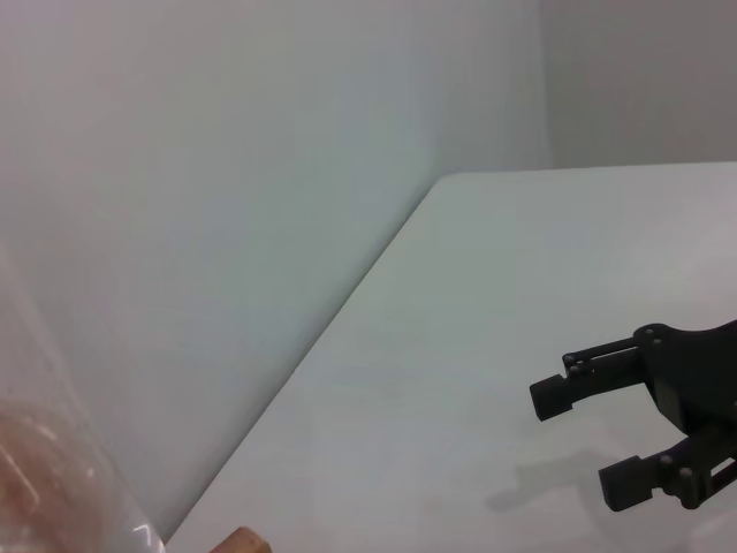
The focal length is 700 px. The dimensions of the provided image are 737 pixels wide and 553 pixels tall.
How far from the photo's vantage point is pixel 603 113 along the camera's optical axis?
109.5cm

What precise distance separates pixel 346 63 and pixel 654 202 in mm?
344

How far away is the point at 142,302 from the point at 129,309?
11 millimetres

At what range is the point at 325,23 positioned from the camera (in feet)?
2.01

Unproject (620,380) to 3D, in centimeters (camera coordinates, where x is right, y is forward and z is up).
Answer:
(14.8, 40.2, -5.8)

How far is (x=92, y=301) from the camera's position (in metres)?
0.43

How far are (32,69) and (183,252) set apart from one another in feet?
0.51

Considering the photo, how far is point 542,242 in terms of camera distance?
2.307ft

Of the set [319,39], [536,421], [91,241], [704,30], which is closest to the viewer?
[91,241]

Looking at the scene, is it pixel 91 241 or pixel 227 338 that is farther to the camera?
pixel 227 338

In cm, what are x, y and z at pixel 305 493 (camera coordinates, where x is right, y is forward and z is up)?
(-3.9, 50.0, -15.2)

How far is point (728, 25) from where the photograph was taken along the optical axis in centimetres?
98.0

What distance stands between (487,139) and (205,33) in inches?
22.12

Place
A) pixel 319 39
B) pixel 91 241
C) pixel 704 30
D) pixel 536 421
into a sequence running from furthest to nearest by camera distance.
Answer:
pixel 704 30 → pixel 319 39 → pixel 536 421 → pixel 91 241

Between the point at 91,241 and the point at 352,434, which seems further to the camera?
the point at 352,434

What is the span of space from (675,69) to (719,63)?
0.06 m

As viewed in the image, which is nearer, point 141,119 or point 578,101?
point 141,119

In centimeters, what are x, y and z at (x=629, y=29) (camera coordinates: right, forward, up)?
(38.7, 102.0, 36.1)

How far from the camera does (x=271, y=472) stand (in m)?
0.52

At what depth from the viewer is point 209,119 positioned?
501 mm

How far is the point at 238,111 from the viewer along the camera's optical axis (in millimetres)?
527

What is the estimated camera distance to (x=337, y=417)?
0.56m

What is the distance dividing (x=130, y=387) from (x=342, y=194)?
0.29 metres
